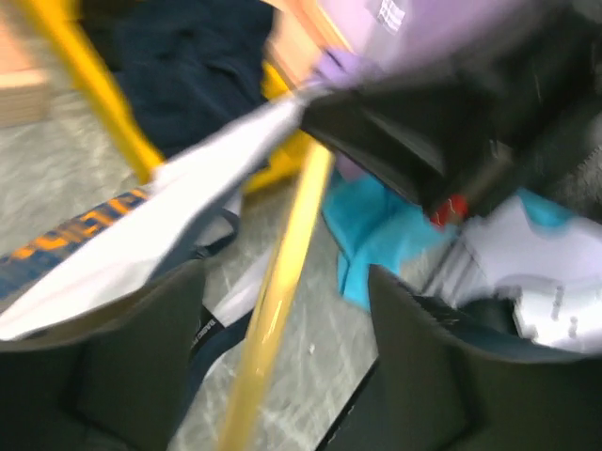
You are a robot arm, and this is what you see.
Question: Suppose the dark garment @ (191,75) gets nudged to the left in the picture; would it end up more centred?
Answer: no

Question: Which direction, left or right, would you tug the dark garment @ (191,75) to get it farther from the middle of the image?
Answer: left

